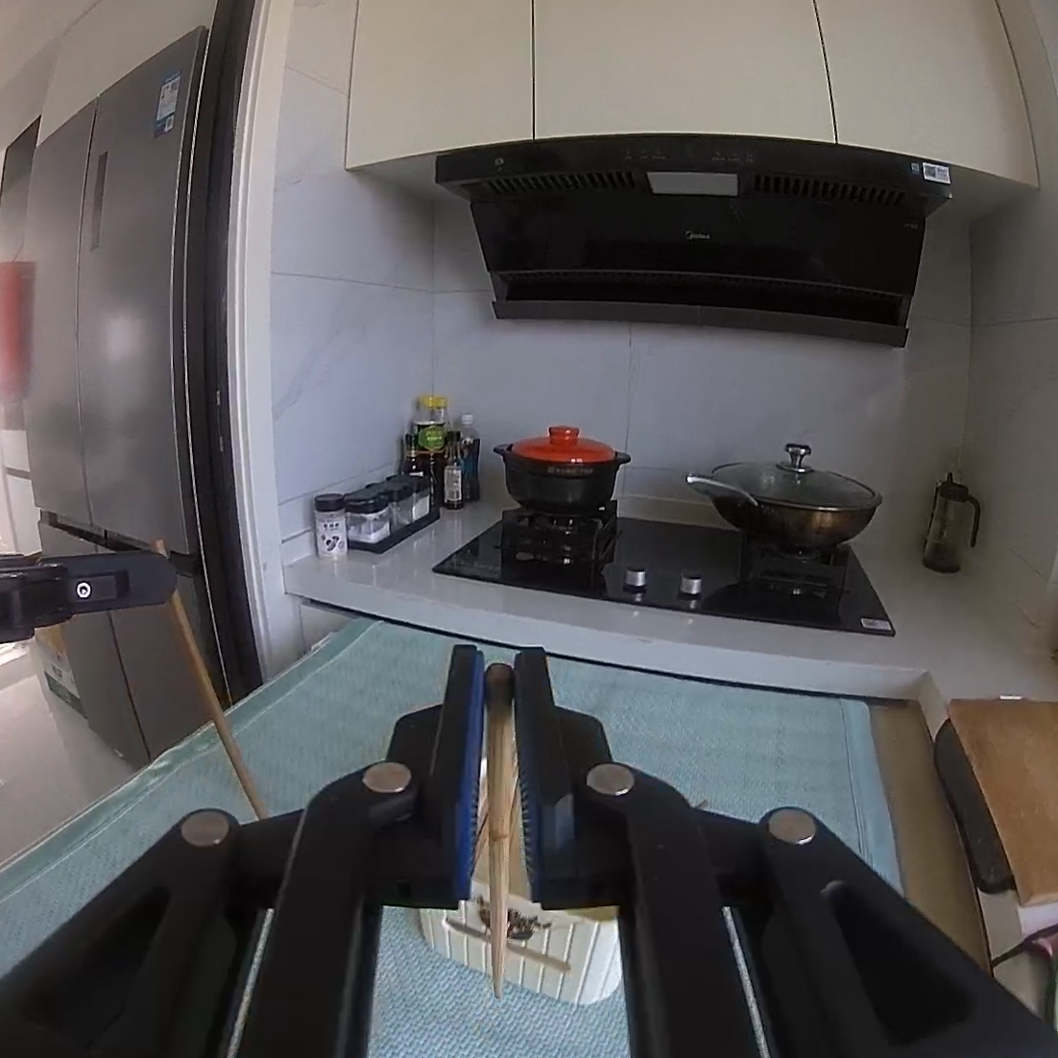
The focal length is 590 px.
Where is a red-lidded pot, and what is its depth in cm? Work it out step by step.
Position in the image: (565, 470)
Edge pixels: (507, 489), (623, 452)
Apparent size = √((623 − 507)² + (489 − 452)²) = 122 px
True size ≈ 22.2 cm
Depth = focal length × true size ÷ apparent size = 590 × 22.2 ÷ 122 = 107.4 cm
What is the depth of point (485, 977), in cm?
34.0
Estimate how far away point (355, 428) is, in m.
1.16
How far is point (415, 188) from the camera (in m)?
1.15
